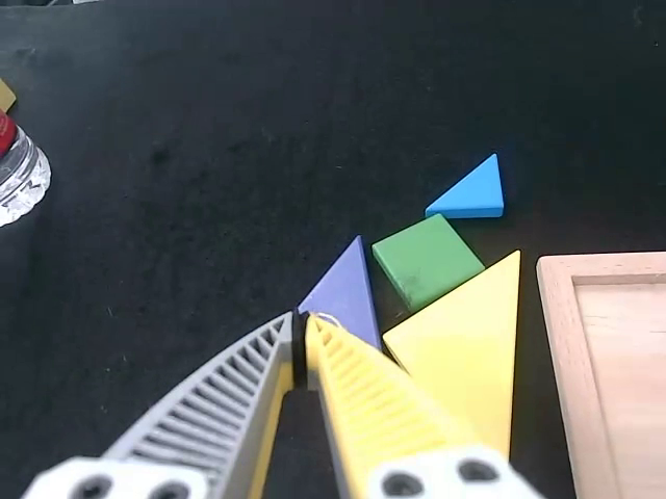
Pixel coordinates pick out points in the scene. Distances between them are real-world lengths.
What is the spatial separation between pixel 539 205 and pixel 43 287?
0.24 meters

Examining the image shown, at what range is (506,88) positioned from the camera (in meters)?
0.26

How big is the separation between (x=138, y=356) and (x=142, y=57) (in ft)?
0.75

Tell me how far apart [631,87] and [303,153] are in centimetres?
17.0

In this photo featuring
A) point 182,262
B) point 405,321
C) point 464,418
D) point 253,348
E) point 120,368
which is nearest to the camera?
point 253,348

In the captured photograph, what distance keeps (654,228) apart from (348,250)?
0.13 metres

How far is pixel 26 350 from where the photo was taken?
0.22 metres

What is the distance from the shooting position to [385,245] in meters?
0.20

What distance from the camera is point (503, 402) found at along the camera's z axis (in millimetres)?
163

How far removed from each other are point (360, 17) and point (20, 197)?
0.24 m

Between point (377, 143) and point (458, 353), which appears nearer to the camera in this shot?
point (458, 353)

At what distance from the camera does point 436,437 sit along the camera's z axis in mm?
83

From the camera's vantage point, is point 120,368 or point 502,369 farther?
point 120,368

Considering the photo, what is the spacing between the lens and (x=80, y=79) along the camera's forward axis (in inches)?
13.23

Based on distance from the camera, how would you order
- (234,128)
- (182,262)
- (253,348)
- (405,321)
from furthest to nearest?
1. (234,128)
2. (182,262)
3. (405,321)
4. (253,348)

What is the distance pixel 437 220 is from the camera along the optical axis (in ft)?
0.68

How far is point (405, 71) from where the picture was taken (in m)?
0.28

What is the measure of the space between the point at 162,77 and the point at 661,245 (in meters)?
0.30

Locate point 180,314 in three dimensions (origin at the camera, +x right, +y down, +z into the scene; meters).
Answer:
(-0.064, 0.032, 0.216)

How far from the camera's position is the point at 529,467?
15.8 centimetres

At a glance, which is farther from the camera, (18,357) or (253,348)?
(18,357)

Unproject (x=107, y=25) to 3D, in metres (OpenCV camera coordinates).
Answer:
(-0.167, -0.171, 0.371)

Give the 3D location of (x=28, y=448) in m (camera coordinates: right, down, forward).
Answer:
(-0.120, 0.084, 0.194)
